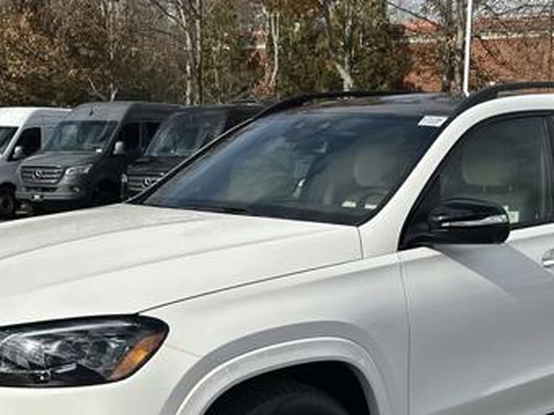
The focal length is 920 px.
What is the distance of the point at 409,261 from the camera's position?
3.27 meters

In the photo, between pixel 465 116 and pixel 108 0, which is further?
pixel 108 0

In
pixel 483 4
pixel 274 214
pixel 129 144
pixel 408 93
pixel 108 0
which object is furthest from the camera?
pixel 108 0

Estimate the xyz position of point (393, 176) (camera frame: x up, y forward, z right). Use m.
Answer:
(0.12, 3.51, 0.44)

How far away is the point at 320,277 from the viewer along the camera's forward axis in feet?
9.88

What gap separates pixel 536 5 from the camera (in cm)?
2414

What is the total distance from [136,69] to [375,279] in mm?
27639

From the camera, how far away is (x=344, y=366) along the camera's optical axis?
3.05 meters

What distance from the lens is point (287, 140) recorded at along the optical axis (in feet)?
13.7

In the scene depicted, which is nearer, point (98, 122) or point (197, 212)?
point (197, 212)

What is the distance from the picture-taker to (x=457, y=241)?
3.26m

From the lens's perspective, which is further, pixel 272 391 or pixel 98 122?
pixel 98 122

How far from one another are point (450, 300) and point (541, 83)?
1.26 meters

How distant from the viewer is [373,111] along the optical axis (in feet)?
13.3

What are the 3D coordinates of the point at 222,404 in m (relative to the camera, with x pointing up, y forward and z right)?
(-0.60, 2.78, -0.17)

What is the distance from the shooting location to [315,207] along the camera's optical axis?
11.7 ft

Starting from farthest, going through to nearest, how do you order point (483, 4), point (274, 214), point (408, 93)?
point (483, 4) → point (408, 93) → point (274, 214)

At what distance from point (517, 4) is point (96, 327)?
23.1 metres

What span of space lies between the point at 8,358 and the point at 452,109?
203cm

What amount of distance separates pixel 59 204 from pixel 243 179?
14.5 meters

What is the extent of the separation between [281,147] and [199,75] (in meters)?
23.7

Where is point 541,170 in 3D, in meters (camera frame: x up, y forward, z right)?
(0.16, 3.98, 1.15)

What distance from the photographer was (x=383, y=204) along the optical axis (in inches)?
132
